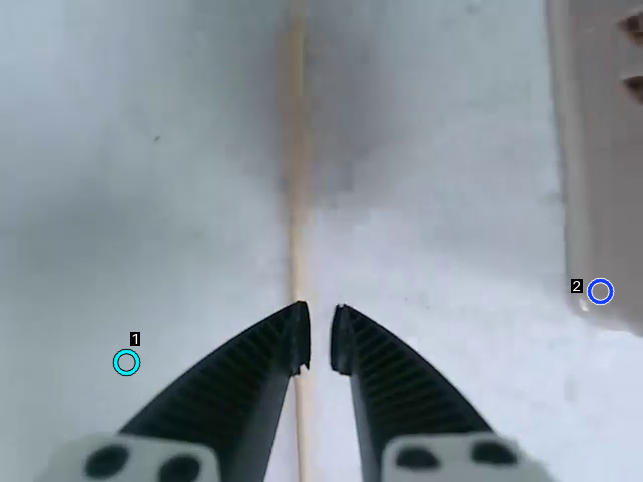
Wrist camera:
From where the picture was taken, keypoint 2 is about 164 mm away.
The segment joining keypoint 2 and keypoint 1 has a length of 171 mm.
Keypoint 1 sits 161 mm from the camera.
